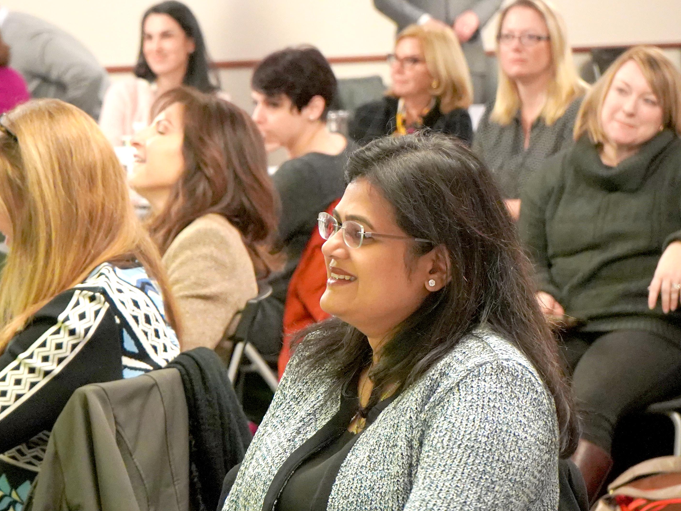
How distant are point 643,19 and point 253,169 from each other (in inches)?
313

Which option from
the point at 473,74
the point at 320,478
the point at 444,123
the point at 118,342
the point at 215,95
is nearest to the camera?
the point at 320,478

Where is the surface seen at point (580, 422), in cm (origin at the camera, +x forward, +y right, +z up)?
(220, 35, -25)

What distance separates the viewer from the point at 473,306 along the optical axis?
71.6 inches

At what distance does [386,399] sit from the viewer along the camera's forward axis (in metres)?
1.82

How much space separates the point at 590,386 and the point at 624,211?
57 centimetres

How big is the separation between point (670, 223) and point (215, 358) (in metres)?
2.08

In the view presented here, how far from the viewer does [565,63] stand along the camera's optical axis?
16.7 feet

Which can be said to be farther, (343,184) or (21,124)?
(343,184)

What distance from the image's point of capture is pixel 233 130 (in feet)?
11.6

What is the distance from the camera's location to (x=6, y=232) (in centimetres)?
244

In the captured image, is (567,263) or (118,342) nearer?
(118,342)

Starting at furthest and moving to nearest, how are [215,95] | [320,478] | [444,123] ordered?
1. [444,123]
2. [215,95]
3. [320,478]

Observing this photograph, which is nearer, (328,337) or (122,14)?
(328,337)

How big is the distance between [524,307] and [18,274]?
975 mm

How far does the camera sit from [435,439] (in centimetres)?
165

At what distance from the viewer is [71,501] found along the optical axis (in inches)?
81.5

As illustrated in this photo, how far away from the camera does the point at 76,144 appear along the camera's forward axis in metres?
2.42

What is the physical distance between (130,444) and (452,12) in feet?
23.1

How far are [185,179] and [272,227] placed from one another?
0.27m

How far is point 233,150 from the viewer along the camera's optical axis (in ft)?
11.5

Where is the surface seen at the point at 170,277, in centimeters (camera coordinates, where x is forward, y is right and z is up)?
(349, -41, -5)

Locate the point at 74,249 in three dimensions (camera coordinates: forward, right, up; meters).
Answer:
(2.40, -0.44, 0.01)
